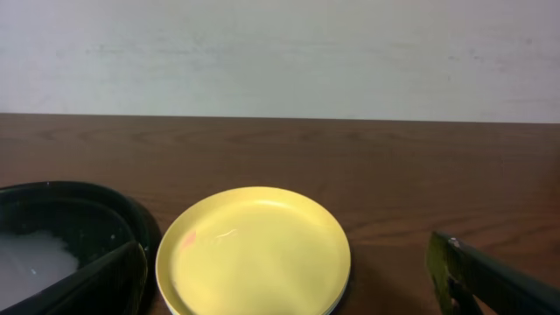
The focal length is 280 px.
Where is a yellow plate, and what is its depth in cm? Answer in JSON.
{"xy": [254, 259], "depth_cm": 29.5}
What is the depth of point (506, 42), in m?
0.530
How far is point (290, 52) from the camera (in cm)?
55.7
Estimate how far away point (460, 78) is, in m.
0.566
